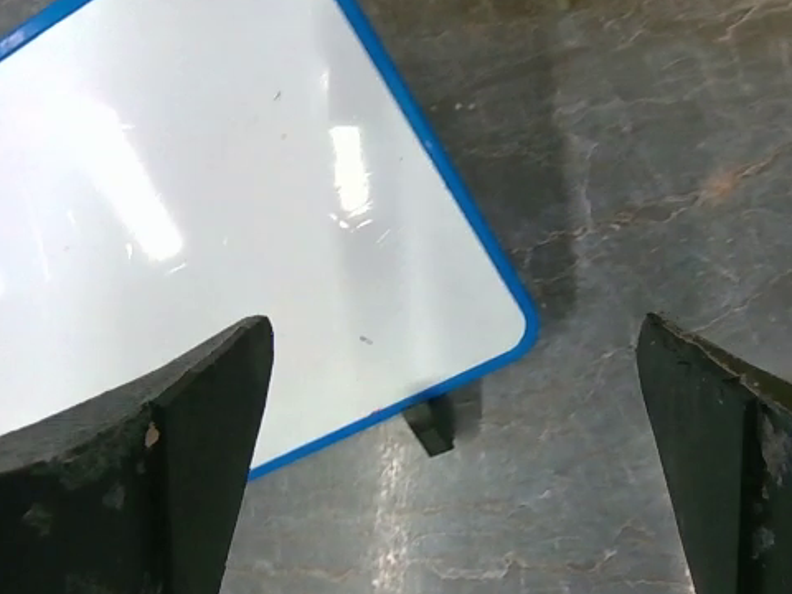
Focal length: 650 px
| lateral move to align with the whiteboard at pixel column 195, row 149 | 9.7 centimeters to the left |
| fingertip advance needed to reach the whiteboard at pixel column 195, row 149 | 10.4 centimeters |
